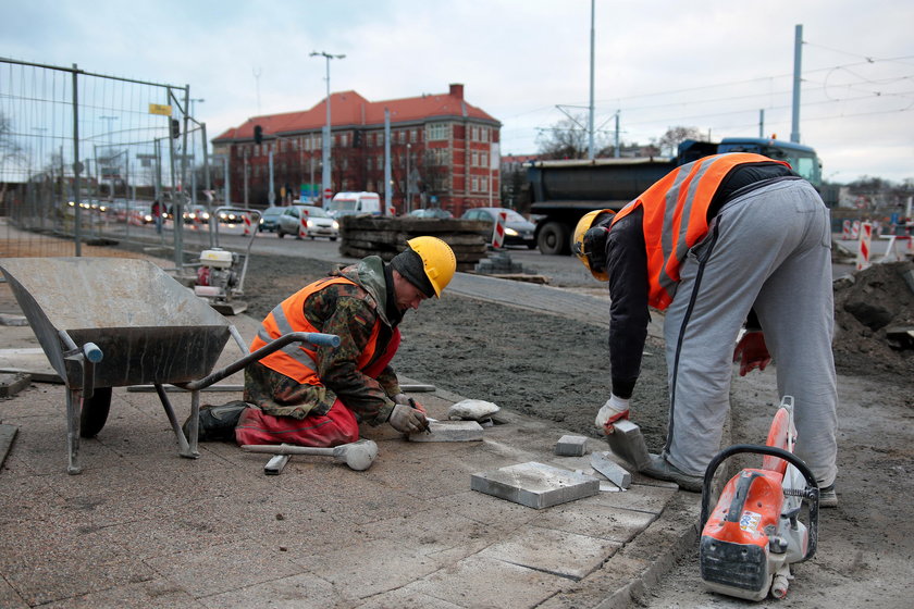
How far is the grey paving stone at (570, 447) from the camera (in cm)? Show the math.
Edge pixels: (554, 445), (586, 445)
Actual size ≈ 16.6 cm
Size in pixels = 586 − 554 = 32 px
Focal length ≈ 810 px
Depth = focal length × actual size / size in pixels = 810 × 16.6 / 32 = 420.2 cm
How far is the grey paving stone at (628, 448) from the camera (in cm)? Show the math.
Edge pixels: (611, 429), (650, 459)
Actual size ≈ 23.1 cm
Size in pixels = √((650 − 611)² + (459 − 429)²) = 49 px
Depth = focal length × actual size / size in pixels = 810 × 23.1 / 49 = 381.9 cm
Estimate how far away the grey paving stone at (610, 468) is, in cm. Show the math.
Edge pixels: (590, 454), (631, 483)
Actual size ≈ 23.9 cm
Size in pixels = √((631 − 590)² + (483 − 454)²) = 50 px
Depth = focal length × actual size / size in pixels = 810 × 23.9 / 50 = 387.2 cm
